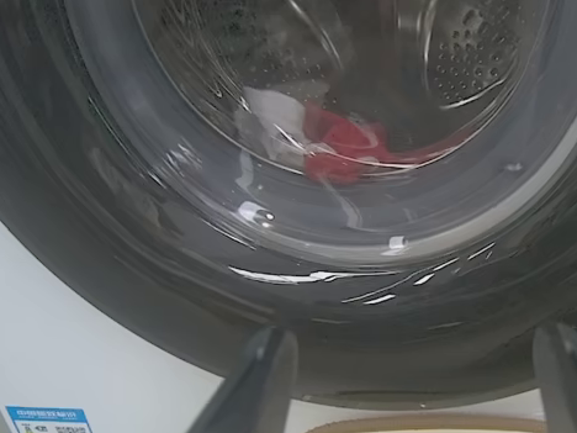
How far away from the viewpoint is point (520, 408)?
19.07 inches

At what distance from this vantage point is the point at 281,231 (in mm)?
425

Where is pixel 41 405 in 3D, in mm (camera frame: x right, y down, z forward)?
(-209, 164, 555)

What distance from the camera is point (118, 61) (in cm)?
40.0

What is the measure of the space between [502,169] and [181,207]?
0.696ft

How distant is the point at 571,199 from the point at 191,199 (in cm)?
24.6

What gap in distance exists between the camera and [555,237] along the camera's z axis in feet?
1.153

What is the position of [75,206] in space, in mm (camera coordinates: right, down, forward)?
(-127, -5, 399)

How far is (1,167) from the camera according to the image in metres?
0.385

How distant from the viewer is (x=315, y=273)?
1.339 feet

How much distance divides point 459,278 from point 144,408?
0.311m

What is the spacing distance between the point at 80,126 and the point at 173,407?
0.870 feet

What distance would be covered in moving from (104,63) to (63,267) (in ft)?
0.432

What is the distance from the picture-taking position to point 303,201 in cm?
43.7

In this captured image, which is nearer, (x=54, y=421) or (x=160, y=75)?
(x=160, y=75)

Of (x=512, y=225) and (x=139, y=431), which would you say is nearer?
(x=512, y=225)

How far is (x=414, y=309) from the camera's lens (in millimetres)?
392

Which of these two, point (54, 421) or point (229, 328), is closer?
point (229, 328)

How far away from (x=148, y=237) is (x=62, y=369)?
0.188 metres

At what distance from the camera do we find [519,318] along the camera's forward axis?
0.366 metres

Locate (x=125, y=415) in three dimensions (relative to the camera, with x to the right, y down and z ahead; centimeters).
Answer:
(-13.9, 17.5, 55.0)
